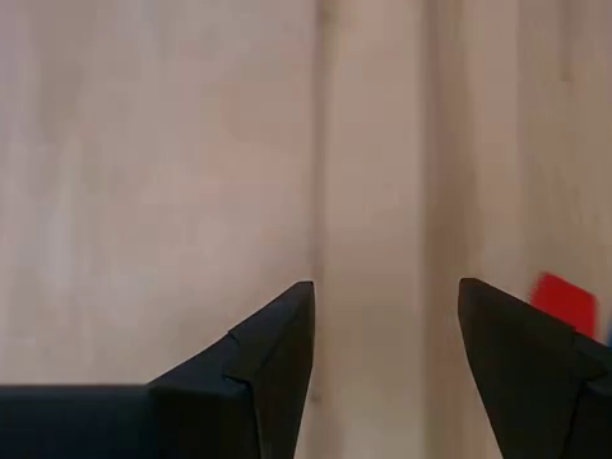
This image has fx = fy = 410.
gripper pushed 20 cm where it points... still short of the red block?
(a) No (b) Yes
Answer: a
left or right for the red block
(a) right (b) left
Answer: a
